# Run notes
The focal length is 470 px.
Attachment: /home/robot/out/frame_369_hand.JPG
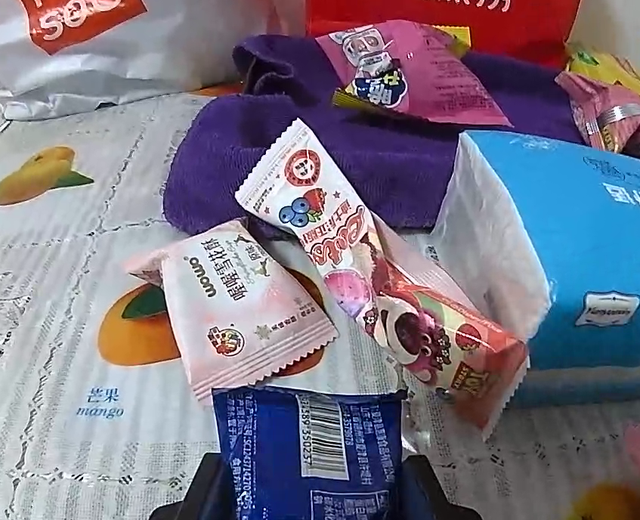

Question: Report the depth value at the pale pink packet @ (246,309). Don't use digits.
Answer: Six inches

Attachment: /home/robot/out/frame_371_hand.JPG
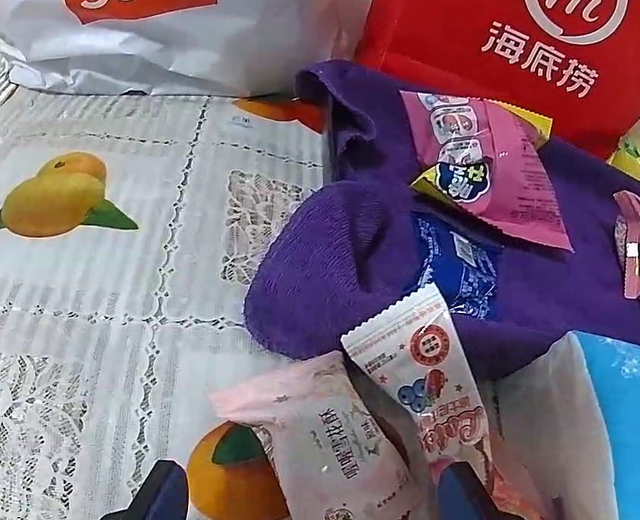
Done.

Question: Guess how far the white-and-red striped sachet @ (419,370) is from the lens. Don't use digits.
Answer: Six inches

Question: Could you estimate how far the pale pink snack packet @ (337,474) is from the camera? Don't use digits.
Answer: Five inches

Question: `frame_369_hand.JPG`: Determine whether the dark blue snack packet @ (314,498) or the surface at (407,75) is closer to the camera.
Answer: The dark blue snack packet @ (314,498)

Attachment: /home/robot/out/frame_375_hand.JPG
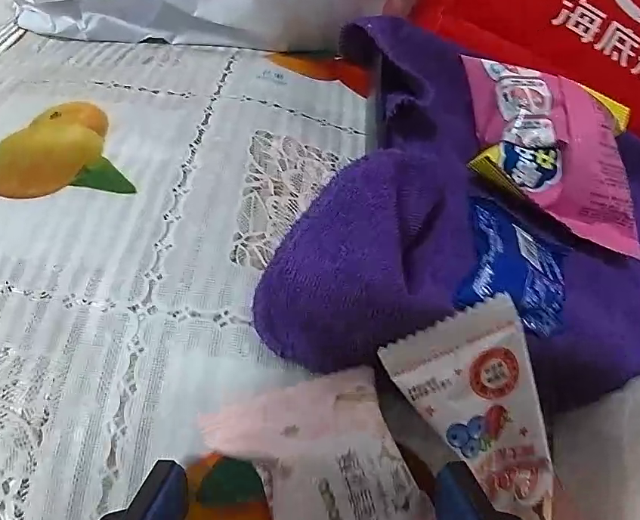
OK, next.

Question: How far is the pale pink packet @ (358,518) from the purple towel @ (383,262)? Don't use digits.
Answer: Three inches

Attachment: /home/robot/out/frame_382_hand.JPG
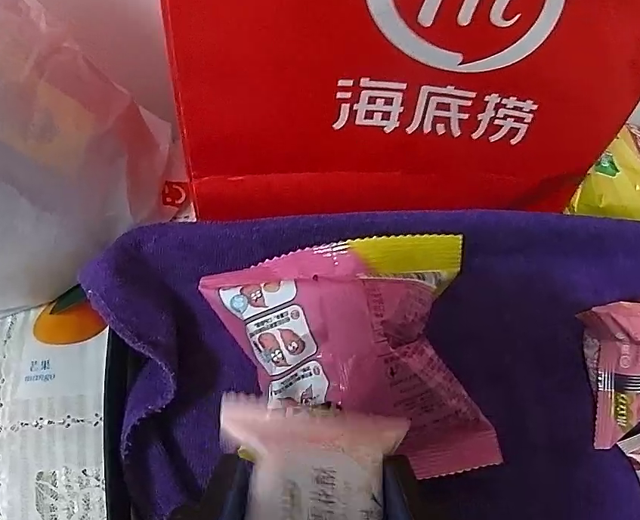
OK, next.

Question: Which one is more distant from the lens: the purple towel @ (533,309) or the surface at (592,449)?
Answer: The purple towel @ (533,309)

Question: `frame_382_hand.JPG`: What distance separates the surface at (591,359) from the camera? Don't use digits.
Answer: Eight inches

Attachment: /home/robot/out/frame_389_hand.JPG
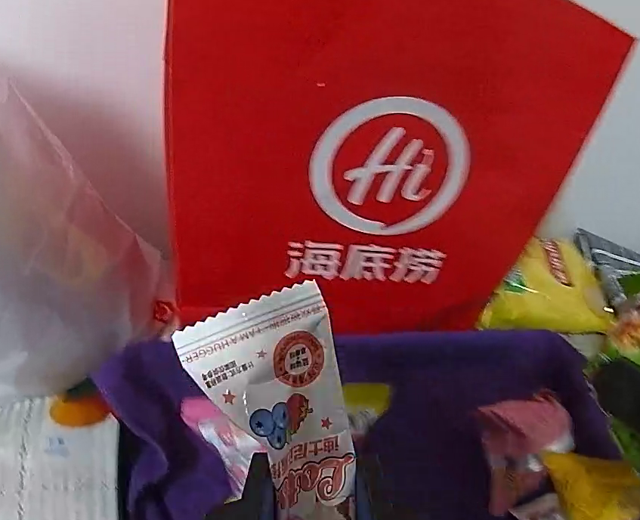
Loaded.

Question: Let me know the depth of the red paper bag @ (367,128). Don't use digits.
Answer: Nine inches

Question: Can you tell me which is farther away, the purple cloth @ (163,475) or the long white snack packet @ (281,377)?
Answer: The purple cloth

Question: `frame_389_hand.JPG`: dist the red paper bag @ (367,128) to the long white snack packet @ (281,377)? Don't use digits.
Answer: Six inches

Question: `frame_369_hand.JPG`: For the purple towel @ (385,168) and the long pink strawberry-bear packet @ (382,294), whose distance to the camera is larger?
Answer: The purple towel

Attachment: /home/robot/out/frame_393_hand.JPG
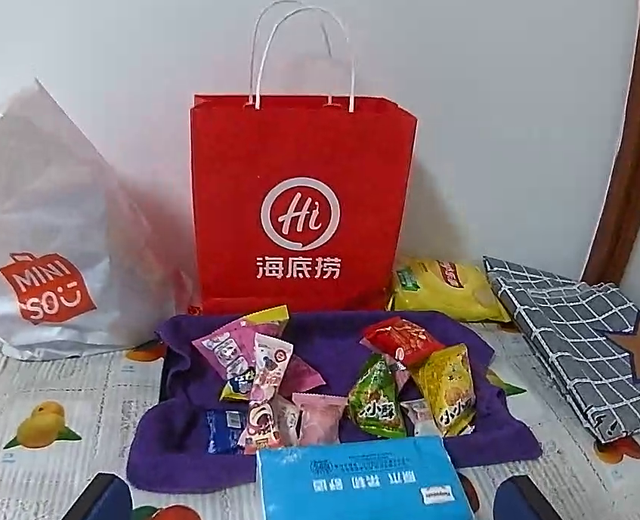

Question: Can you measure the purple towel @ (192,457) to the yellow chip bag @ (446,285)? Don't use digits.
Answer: Sixteen inches

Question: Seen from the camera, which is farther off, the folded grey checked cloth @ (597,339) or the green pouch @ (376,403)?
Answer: The folded grey checked cloth

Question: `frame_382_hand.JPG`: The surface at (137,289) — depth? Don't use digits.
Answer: Seven inches

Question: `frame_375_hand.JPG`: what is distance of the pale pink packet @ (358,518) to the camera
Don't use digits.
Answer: Four inches

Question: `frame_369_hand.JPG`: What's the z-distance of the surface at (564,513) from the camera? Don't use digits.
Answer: Four inches

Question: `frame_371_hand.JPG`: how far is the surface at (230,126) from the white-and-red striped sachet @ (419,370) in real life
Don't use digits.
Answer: Eight inches

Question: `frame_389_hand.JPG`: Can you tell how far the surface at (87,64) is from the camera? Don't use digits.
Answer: Eleven inches

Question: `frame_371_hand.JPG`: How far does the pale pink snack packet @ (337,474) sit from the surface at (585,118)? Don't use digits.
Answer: Thirteen inches

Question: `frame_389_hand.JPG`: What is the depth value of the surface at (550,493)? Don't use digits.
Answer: Ten inches

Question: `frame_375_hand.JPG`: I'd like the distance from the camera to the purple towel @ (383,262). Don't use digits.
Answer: Five inches

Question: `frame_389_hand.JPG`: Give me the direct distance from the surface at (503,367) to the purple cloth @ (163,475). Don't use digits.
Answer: Ten inches

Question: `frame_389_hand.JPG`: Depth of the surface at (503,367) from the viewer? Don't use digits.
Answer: Thirteen inches

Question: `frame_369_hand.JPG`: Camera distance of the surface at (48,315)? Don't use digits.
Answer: Six inches

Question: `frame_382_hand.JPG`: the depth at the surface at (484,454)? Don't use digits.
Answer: Seven inches

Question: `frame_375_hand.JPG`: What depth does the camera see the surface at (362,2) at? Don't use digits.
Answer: Ten inches

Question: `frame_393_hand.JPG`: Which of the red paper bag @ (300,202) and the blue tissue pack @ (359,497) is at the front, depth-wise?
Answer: The blue tissue pack

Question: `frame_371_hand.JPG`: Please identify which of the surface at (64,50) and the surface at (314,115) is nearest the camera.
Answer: The surface at (64,50)

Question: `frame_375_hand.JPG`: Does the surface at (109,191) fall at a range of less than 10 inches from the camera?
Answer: Yep

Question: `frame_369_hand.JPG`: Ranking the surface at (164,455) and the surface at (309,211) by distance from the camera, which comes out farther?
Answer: The surface at (309,211)

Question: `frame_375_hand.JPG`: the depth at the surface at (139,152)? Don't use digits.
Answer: Seven inches

